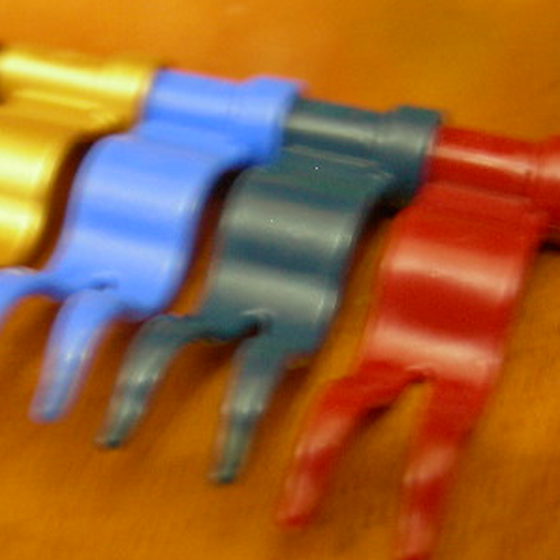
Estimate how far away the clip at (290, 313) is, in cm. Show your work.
Endpoints: (440, 117), (213, 475)
Real size: about 2.7 cm
Size in the image = sqrt((440 - 213)^2 + (475 - 117)^2) = 424 px
Focal length: about 1250 px
Depth = focal length * real size / size in the image = 1250 * 2.7 / 424 = 8.0 cm
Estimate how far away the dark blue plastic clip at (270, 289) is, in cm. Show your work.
Endpoints: (335, 104), (117, 446)
Real size: about 2.6 cm
Size in the image = sqrt((335 - 117)^2 + (446 - 104)^2) = 406 px
Depth = focal length * real size / size in the image = 1250 * 2.6 / 406 = 8.0 cm
